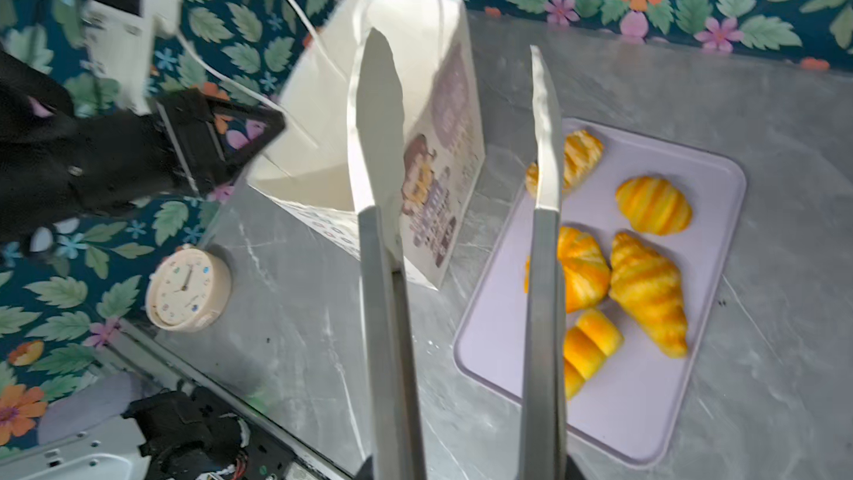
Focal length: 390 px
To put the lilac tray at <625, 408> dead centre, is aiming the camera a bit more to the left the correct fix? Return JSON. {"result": "no"}
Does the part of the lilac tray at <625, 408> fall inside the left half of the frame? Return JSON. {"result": "no"}
